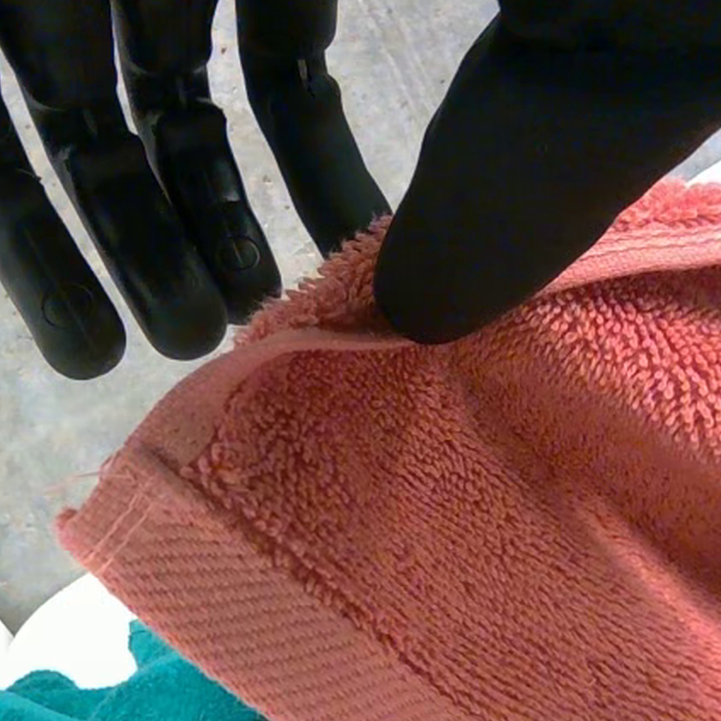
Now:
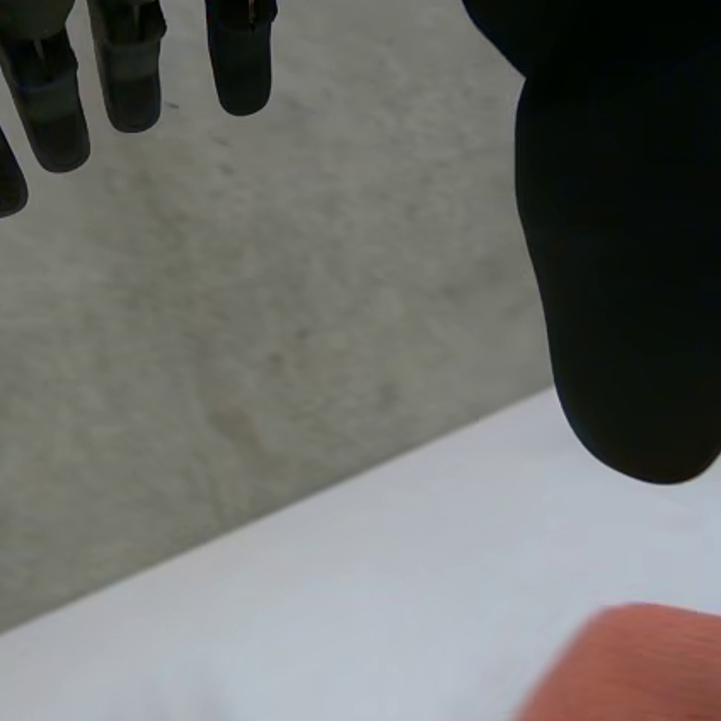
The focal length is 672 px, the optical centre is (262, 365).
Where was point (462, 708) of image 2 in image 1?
out of view
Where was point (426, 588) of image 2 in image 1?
out of view
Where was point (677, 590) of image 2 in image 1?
out of view
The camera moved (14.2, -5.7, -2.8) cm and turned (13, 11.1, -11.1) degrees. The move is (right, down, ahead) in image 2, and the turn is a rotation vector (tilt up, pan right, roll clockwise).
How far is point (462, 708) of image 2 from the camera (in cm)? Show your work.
In image 1: out of view, so can't triangulate
Depth: about 32.3 cm
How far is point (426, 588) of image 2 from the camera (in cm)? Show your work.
In image 1: out of view, so can't triangulate
Depth: about 44.3 cm
